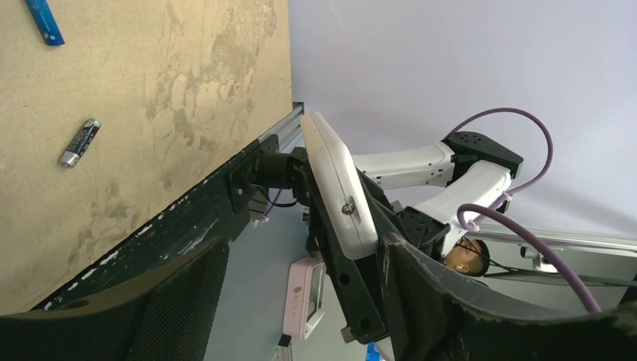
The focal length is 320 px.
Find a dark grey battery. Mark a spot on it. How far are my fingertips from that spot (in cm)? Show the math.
Where the fingertips would meet: at (306, 236), depth ≈ 14.8 cm
Dark grey battery: at (83, 139), depth ≈ 24.8 cm
Forward = object depth - fingertip depth = 24.8 - 14.8 = 10.0 cm
Right of the fingertips ≈ -17.9 cm
Down from the fingertips ≈ -5.8 cm
Total distance = √(forward² + right² + down²) = √(10.0² + (-17.9)² + (-5.8)²) = 21.3 cm
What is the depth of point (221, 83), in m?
0.449
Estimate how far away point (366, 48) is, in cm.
71.1
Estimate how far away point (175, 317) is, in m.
0.093
